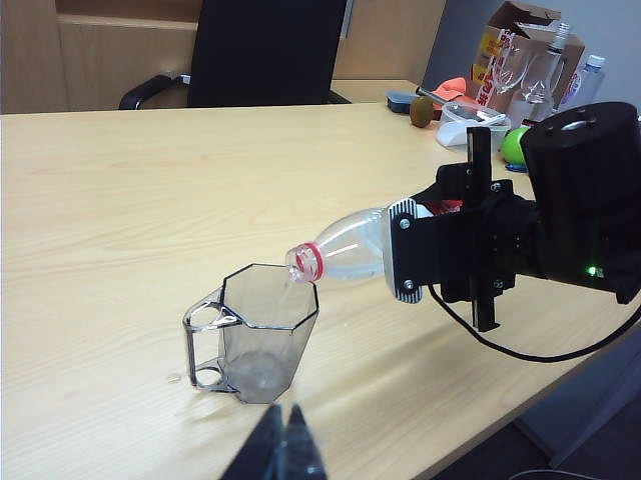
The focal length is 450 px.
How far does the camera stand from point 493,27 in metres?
1.169

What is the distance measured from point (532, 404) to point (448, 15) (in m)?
1.836

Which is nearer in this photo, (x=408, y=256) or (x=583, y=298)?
(x=408, y=256)

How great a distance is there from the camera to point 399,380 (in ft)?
1.477

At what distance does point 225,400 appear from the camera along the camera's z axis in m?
0.396

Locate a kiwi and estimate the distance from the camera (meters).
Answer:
[426,108], 1.064 meters

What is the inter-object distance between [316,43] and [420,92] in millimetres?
413

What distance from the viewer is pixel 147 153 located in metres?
0.730

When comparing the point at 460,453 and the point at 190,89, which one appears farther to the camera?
the point at 190,89

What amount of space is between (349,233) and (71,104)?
1296 mm

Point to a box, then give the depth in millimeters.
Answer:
(506, 50), 1120 millimeters

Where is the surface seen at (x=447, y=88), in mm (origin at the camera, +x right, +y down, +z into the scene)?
(314, -407, 1214)

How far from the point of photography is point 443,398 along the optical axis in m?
0.443

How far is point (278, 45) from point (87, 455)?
124.6 cm

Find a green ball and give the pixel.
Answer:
(513, 146)

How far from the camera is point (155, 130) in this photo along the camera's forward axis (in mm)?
806

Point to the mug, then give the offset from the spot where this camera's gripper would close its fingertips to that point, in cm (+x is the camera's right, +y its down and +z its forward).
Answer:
(262, 335), offset (-4.1, 3.3, 24.8)

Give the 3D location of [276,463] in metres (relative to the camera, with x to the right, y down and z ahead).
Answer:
(-0.010, 0.044, 0.090)

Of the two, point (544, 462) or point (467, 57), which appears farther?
point (467, 57)

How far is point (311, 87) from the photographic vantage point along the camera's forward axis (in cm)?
136.8

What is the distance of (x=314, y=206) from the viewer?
0.695 metres

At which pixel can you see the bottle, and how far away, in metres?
(346, 250), 0.365 metres

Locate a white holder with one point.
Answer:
(471, 118)
